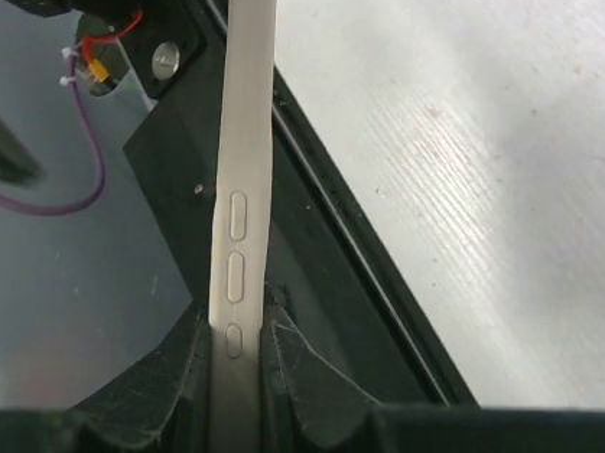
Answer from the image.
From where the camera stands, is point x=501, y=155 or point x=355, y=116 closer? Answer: point x=501, y=155
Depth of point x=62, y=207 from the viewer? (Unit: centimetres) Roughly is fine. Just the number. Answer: 54
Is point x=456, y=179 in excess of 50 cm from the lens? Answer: No
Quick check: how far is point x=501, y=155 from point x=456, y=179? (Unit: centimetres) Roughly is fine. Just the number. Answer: 3
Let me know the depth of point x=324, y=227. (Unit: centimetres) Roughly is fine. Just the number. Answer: 37
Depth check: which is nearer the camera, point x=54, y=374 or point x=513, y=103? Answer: point x=513, y=103
